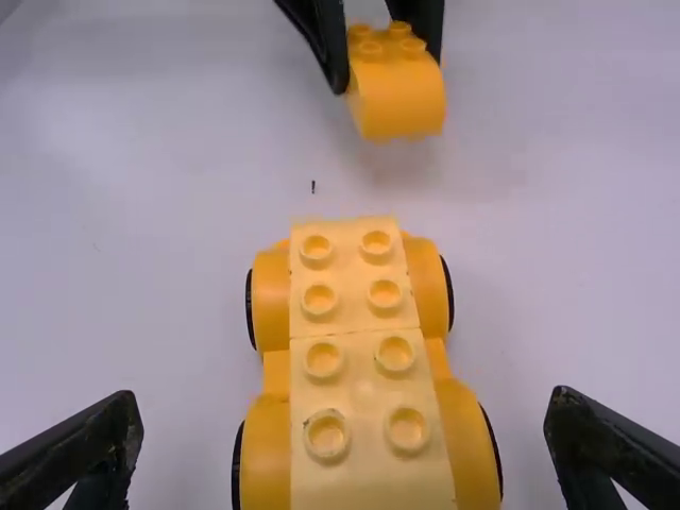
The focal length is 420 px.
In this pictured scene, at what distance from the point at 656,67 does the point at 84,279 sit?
1.036 feet

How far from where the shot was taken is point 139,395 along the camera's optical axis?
13.2 cm

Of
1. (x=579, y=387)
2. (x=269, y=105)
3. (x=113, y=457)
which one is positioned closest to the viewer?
(x=113, y=457)

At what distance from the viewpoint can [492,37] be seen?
269 millimetres

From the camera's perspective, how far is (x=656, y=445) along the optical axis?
65 mm

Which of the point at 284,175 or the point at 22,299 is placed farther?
the point at 284,175

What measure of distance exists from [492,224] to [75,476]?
155 mm

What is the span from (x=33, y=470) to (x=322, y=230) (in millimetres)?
81

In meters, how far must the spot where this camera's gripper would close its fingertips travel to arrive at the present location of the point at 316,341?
0.02

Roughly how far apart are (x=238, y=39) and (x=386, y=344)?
0.26 metres

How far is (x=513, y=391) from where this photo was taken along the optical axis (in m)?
0.13

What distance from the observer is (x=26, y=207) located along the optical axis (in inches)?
7.39

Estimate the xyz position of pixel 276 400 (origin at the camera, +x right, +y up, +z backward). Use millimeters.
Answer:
(-16, -34, -102)

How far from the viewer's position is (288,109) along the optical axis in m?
0.23

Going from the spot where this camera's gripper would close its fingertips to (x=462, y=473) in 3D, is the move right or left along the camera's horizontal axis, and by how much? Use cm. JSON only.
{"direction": "right", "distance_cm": 2.5}

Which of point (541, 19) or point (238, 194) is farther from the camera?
point (541, 19)

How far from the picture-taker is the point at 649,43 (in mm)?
256

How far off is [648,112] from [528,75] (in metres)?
0.06

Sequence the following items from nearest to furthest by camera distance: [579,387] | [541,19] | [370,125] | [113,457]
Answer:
[113,457] → [579,387] → [370,125] → [541,19]

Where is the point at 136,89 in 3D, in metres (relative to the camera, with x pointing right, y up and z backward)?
(-0.122, 0.102, -0.246)

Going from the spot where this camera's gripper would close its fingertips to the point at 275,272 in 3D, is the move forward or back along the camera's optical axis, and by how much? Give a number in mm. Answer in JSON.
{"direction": "forward", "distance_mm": 25}

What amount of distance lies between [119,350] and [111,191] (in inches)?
3.36

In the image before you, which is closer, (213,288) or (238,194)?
(213,288)

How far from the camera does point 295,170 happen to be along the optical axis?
0.641 feet

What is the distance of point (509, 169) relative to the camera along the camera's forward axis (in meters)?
0.19

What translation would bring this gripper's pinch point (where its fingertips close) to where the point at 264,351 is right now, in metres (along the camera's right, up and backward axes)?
(-0.023, 0.009, -0.024)

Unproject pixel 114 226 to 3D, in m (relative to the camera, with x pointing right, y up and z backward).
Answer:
(-0.098, 0.014, -0.178)
